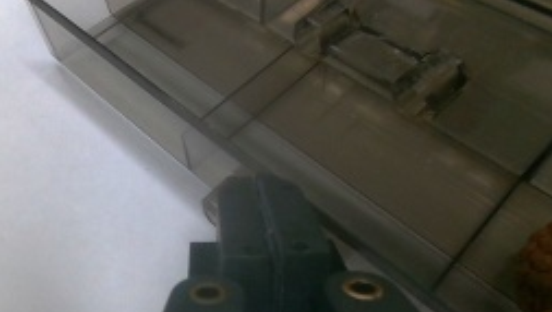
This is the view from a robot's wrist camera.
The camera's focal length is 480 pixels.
Measured in 3D, the distance from the spot at pixel (492, 295) to the spot at pixel (173, 241) is 7.9 cm.
The range from the camera to the spot at pixel (44, 289) is 12.2 cm.
From the spot at pixel (400, 190) to the spot at pixel (44, 289) it is 10.0 cm.
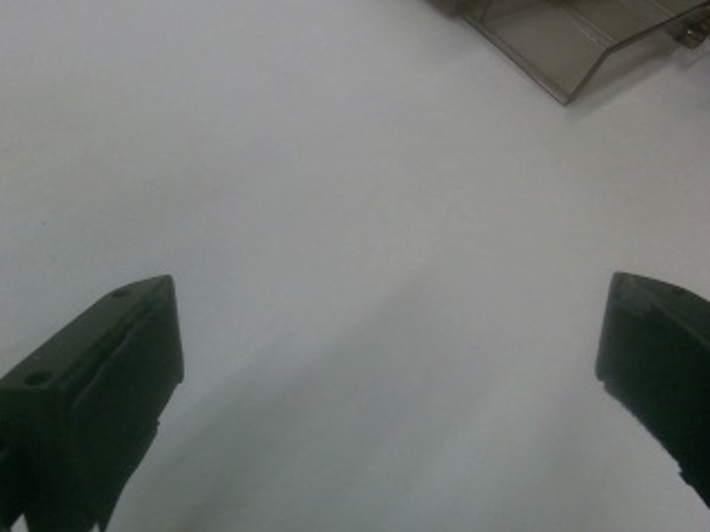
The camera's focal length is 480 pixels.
Measured in 3D, the distance from the spot at pixel (648, 397) to the spot at pixel (254, 260) is 11.0 cm.
The range from the camera to the spot at pixel (285, 473) is 12.1 cm.
From the spot at pixel (440, 295) to the spot at pixel (285, 473) it is 7.3 cm.
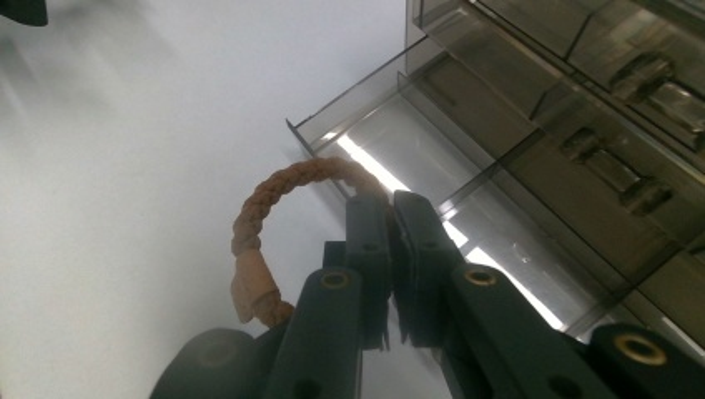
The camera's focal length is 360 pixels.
Measured in 3D, the distance from the spot at pixel (39, 34) to the spot at pixel (132, 93) is 12.3 cm.
The range from the camera to the spot at pixel (198, 198) is 20.2 cm.
From the spot at pixel (350, 359) to the spot at pixel (216, 205) it is 16.6 cm.
